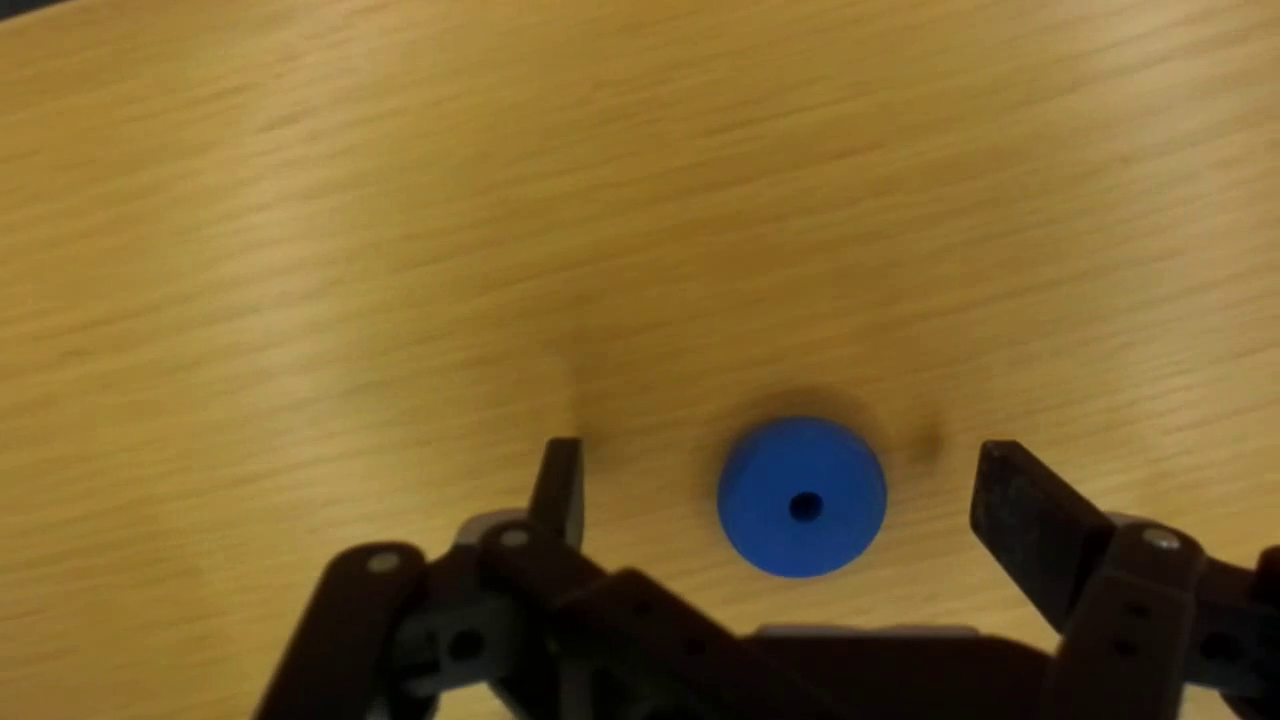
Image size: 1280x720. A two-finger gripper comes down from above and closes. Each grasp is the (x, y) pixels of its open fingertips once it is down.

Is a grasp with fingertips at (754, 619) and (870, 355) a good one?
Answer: Yes

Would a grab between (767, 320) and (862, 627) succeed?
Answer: Yes

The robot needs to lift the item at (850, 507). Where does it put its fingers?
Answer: [[680, 542], [920, 437]]

